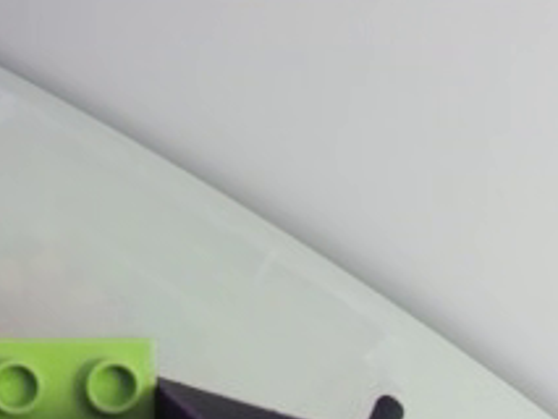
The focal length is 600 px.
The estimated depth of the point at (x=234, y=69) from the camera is five hundred seventeen millimetres.
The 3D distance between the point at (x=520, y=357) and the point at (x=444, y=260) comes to one hundred twenty-three millimetres.
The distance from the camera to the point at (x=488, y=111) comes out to four hundred forty-three millimetres.
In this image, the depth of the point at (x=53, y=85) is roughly six hundred two millimetres.
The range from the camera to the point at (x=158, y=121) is five hundred seventy-two millimetres.
